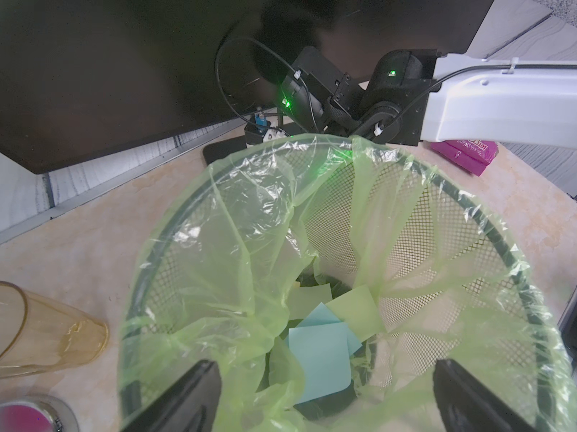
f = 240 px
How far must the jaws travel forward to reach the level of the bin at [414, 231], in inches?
4.6 in
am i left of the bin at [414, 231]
yes
